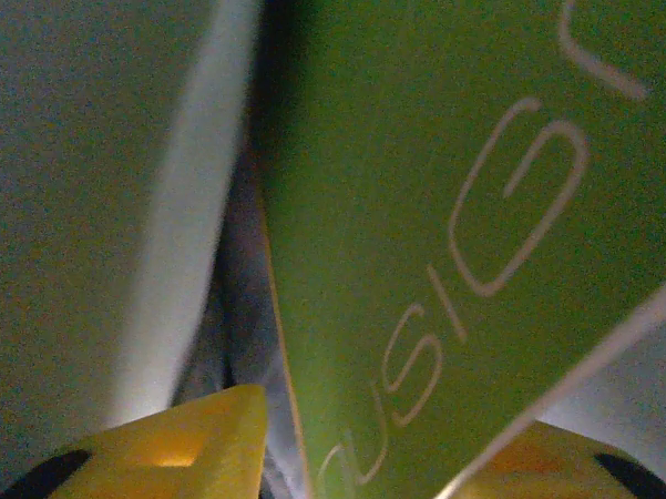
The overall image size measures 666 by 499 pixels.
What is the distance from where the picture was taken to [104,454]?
0.208ft

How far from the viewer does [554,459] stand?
0.064 metres

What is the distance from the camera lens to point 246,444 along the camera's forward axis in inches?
3.06

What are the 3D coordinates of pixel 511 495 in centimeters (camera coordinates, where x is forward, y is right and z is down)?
(5.6, 2.3, 3.2)

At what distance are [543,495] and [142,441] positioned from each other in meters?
0.060

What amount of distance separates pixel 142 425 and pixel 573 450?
0.068 m

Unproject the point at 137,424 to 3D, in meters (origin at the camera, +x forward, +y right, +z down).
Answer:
(0.072, -0.033, 0.029)

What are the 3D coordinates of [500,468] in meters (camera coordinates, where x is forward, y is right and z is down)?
(0.070, 0.027, 0.035)

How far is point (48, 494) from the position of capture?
0.055 m

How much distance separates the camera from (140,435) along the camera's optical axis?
70 millimetres

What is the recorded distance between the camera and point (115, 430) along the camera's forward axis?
7.0 cm

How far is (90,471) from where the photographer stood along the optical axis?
0.059m

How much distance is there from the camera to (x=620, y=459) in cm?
6.3

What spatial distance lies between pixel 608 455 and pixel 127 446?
7.2 cm

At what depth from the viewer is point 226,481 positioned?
6.5 centimetres
